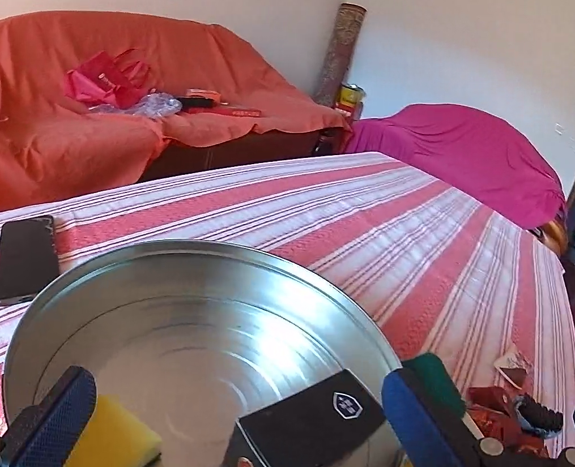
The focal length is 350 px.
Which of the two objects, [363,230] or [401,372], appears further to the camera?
[363,230]

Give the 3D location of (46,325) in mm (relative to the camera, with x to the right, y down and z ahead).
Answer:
(-172, 63, 200)

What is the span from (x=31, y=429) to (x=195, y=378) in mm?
202

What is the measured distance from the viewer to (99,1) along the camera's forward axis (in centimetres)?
133.2

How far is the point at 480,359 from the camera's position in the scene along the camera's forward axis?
0.384m

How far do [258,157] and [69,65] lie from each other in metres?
0.903

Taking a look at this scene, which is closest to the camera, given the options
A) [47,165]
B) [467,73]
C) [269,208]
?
[269,208]

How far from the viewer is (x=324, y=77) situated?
3.200m

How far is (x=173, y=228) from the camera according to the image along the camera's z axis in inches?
17.48

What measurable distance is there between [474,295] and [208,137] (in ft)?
3.279

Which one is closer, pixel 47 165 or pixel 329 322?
pixel 329 322

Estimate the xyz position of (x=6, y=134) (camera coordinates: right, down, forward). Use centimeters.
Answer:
(-73.7, -29.9, 69.2)

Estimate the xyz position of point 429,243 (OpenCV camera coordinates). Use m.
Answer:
(0.287, 0.015, 0.662)

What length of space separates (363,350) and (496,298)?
0.430 metres

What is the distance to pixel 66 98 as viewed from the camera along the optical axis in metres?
1.069

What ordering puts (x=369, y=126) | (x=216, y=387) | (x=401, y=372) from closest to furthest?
(x=401, y=372) < (x=216, y=387) < (x=369, y=126)

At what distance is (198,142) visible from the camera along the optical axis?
1.152 metres

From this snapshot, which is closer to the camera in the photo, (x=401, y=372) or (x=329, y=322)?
(x=401, y=372)

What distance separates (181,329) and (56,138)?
82.7cm

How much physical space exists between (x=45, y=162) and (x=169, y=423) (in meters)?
0.806

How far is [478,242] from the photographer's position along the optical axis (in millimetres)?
778

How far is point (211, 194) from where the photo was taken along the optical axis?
0.572m

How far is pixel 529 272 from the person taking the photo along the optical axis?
737 mm
